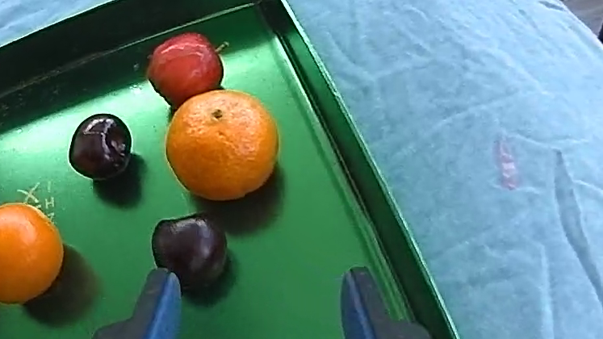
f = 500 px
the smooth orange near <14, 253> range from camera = 6.7 in.
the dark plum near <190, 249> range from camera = 6.8 in.
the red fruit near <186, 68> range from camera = 8.5 in.
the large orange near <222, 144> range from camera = 7.1 in.
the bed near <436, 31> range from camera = 8.9 in.
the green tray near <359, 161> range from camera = 7.1 in.
